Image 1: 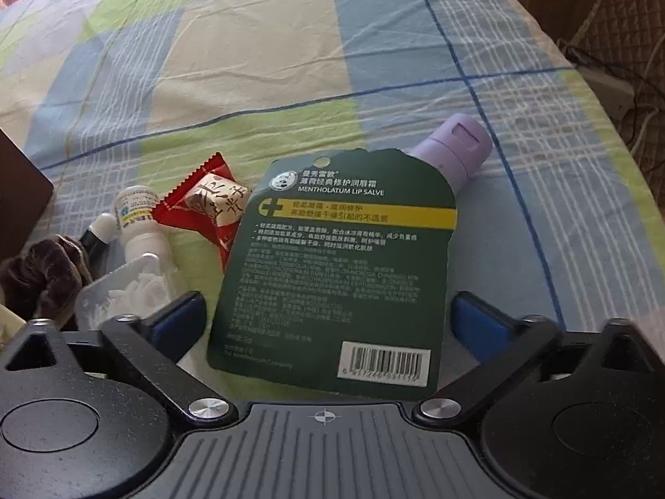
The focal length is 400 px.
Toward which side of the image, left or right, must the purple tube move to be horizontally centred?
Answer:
left
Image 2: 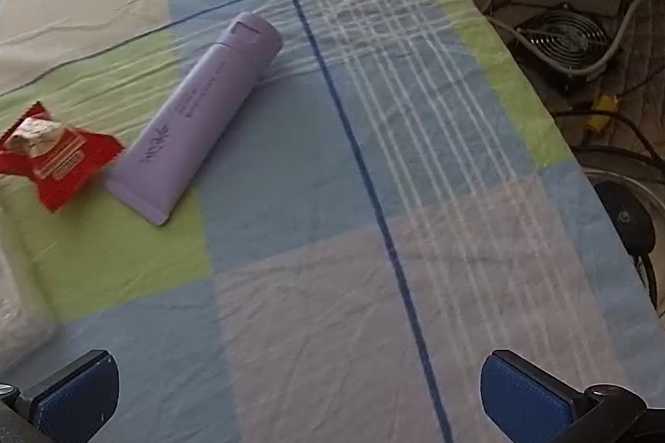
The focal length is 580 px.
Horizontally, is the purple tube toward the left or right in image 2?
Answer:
left
